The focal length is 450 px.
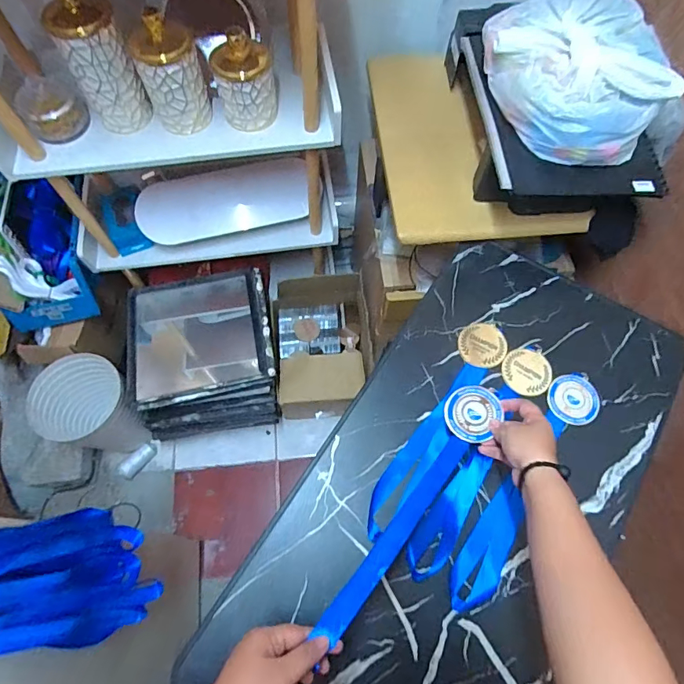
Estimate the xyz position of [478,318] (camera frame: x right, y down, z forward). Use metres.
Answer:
(0.222, -0.039, 0.736)

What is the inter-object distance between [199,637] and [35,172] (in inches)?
33.77

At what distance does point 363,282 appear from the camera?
48.67 inches

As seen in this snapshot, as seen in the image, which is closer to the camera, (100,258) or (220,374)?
(100,258)

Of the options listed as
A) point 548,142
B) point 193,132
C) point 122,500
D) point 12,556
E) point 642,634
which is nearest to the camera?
point 642,634

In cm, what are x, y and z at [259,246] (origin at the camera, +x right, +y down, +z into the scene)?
(-24.4, -28.1, 133.8)

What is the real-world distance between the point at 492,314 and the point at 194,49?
681 millimetres

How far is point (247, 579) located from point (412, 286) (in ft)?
2.035

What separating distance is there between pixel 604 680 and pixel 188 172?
4.093 ft

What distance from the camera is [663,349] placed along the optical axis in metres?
0.712

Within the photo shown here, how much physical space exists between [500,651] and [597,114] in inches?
27.86

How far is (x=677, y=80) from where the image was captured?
582mm

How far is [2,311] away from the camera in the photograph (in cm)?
106.6

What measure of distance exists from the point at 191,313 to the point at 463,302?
2.927 ft

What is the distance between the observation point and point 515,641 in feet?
1.846

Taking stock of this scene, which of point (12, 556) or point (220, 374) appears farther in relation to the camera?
point (220, 374)

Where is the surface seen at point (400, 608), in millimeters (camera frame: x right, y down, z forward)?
(74, 337, 573)

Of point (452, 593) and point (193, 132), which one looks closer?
point (452, 593)

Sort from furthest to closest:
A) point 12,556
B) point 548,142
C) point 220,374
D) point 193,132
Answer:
point 220,374 > point 193,132 > point 548,142 > point 12,556

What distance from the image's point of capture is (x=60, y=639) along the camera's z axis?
585mm

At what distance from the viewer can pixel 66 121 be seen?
858 mm

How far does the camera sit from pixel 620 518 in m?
0.620

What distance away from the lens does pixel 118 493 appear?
1291 mm
